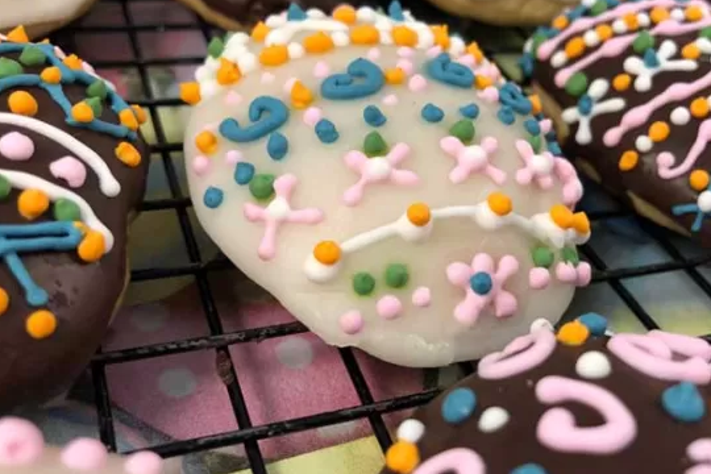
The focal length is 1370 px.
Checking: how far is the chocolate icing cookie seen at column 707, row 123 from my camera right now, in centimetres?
Roughly 26.1 centimetres.
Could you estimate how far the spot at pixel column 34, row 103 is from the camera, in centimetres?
22.1 centimetres from the camera.
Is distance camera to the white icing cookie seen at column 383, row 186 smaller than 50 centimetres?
yes
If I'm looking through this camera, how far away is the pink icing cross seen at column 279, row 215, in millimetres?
I'd estimate 226 millimetres.
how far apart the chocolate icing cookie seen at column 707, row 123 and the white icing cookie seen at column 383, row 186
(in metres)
About 0.069 metres.
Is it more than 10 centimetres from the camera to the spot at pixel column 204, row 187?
yes
